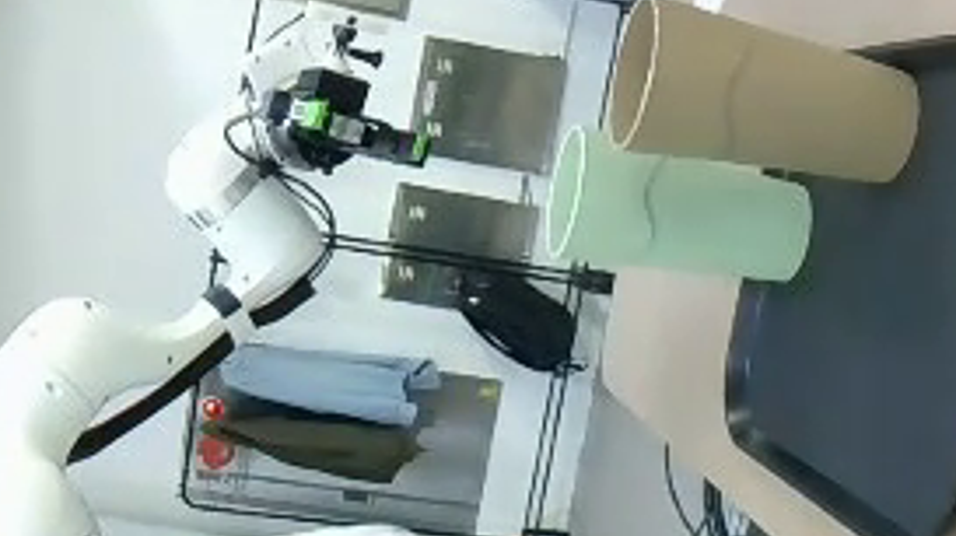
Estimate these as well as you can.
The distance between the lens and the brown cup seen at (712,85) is 63 cm.
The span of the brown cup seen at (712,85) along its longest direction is 17 cm.
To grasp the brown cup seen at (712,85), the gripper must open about 7 cm.
